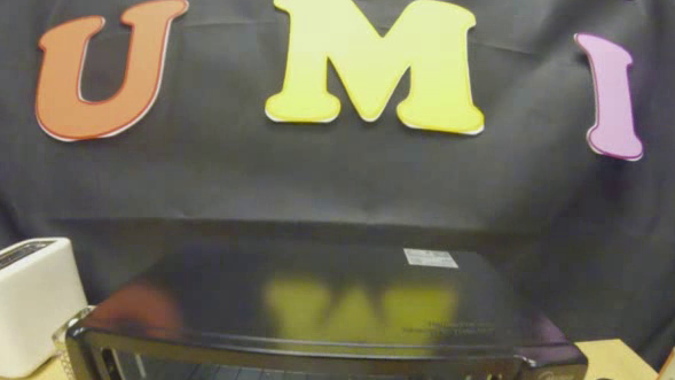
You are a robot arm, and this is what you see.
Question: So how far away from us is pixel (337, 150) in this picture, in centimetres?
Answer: 55.1 centimeters

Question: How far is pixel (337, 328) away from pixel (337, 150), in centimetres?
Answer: 39.0 centimeters

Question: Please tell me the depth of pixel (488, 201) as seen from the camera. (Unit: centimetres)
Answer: 55.3 centimeters

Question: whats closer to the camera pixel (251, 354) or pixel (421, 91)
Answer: pixel (251, 354)

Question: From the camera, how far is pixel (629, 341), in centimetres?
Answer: 57.4 centimeters

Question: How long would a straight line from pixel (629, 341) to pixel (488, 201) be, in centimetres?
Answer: 55.5 centimeters

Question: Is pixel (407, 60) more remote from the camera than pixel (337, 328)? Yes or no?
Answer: yes

